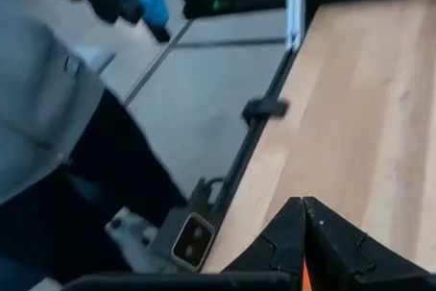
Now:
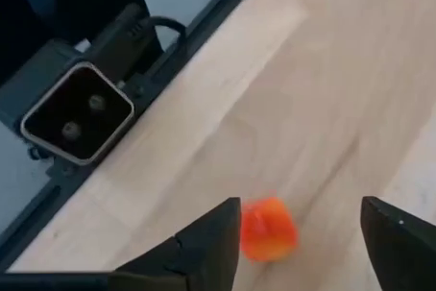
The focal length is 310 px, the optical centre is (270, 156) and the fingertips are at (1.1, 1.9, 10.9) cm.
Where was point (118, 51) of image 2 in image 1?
[200, 202]
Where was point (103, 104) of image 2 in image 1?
[200, 232]
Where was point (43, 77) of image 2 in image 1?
[175, 226]
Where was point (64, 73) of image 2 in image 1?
[185, 220]
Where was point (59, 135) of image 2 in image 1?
[185, 255]
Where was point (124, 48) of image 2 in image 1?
[203, 200]
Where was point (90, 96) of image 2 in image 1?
[195, 229]
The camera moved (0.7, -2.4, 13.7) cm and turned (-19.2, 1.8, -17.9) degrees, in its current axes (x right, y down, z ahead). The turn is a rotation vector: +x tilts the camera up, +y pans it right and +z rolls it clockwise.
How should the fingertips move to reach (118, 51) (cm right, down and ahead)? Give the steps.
Match in image 1: (200, 202)
Lens distortion: small
Corrected for the turn = (200, 202) rotated by (19.2, -1.8, 17.9) degrees = (194, 73)
Parallax in x = 194 - 118 = 76 px
Pixels from centre = 194 - 270 = -76 px
Depth = (focal length * move right - pixels from centre * move ahead) / parallax = (310 * 0.7 - (-76) * 13.7) / 76 = (217 - (-1041.2)) / 76 = 1258.2 / 76 = 16.6 cm
Right of the camera = (x - centre x) * depth / focal length = (118 - 270) * 16.6 / 310 = -8.1 cm
Down from the camera = (y - centre y) * depth / focal length = (51 - 156) * 16.6 / 310 = -5.6 cm
From the fingertips = (right, down, depth) - fingertips = (-8.1, -5.6, 16.6) - (1.1, 1.9, 10.9) = (-9.2, -7.5, 5.7) cm
Between the fingers? no
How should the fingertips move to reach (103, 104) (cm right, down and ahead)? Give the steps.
Match in image 1: (200, 232)
Lens distortion: small
Corrected for the turn = (200, 232) rotated by (19.2, -1.8, 17.9) degrees = (187, 102)
Parallax in x = 187 - 103 = 84 px
Pixels from centre = 187 - 270 = -83 px
Depth = (focal length * move right - pixels from centre * move ahead) / parallax = (310 * 0.7 - (-83) * 13.7) / 84 = (217 - (-1137.1)) / 84 = 1354.1 / 84 = 16.1 cm
Right of the camera = (x - centre x) * depth / focal length = (103 - 270) * 16.1 / 310 = -8.7 cm
Down from the camera = (y - centre y) * depth / focal length = (104 - 156) * 16.1 / 310 = -2.7 cm
From the fingertips = (right, down, depth) - fingertips = (-8.7, -2.7, 16.1) - (1.1, 1.9, 10.9) = (-9.8, -4.6, 5.2) cm
Between the fingers? no
